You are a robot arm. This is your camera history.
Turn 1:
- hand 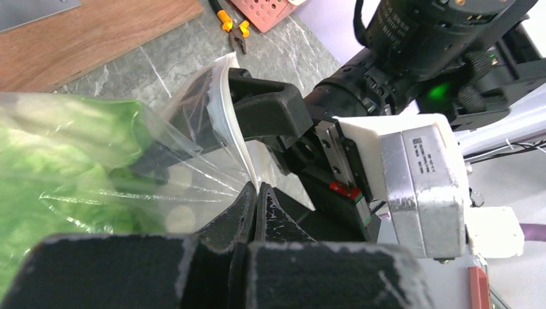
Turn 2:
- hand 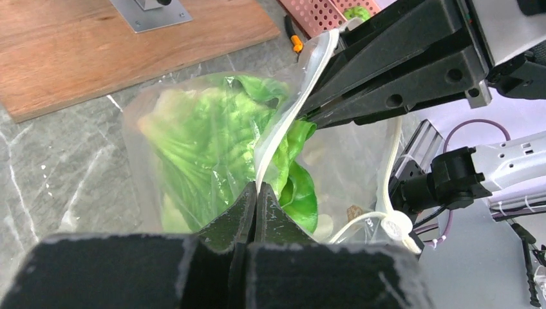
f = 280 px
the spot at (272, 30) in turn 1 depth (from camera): 563 mm
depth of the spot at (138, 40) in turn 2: 376 mm
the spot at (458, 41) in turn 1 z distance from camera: 143 mm
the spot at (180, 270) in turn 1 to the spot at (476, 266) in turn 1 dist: 882 mm
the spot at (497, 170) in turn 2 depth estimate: 399 mm
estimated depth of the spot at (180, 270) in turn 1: 32 mm
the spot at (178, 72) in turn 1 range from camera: 389 mm
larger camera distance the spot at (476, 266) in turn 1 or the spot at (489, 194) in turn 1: the spot at (489, 194) in turn 1
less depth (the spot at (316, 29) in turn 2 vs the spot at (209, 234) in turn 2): the spot at (209, 234) in turn 2
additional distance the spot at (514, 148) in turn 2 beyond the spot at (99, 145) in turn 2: 80 mm
